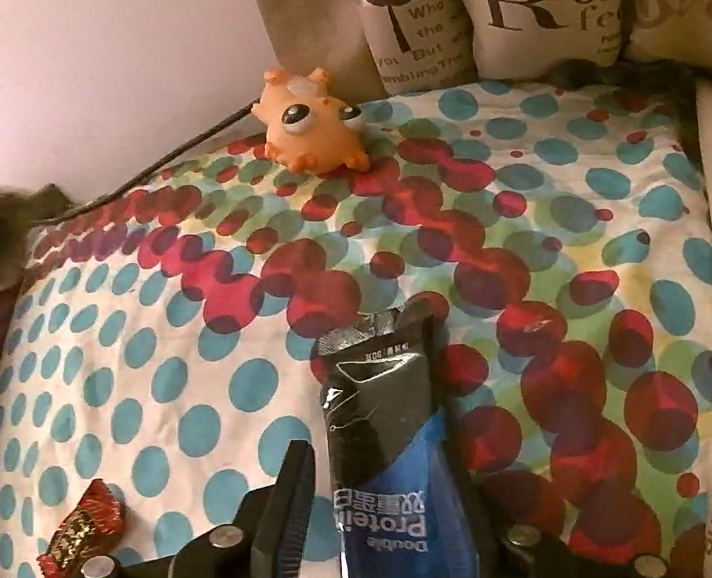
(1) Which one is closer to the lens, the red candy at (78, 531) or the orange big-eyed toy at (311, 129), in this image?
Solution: red candy
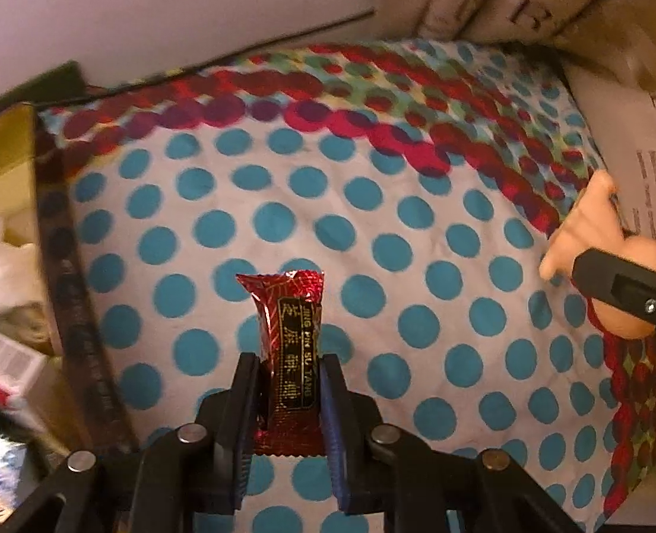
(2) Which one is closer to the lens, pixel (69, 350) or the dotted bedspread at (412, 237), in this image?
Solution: pixel (69, 350)
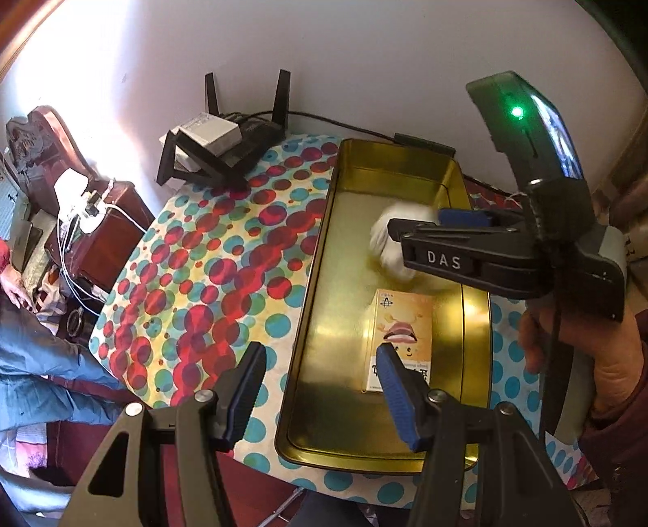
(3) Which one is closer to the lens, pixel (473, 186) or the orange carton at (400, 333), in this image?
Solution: orange carton at (400, 333)
